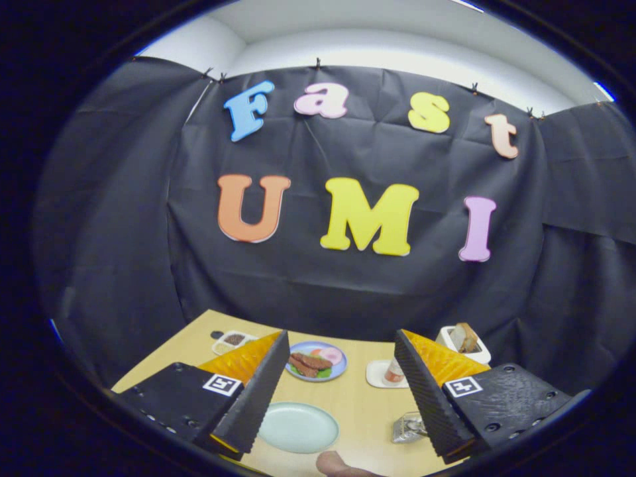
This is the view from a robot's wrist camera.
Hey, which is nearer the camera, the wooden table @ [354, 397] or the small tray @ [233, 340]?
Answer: the wooden table
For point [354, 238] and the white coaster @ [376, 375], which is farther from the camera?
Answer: point [354, 238]
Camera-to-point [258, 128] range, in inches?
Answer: around 31.2 in
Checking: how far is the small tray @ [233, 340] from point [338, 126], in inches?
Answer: around 39.7 in
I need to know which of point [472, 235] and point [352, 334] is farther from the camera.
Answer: point [352, 334]
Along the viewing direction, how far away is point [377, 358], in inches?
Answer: around 23.6 in
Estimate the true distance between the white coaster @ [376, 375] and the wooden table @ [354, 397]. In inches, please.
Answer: around 4.9 in
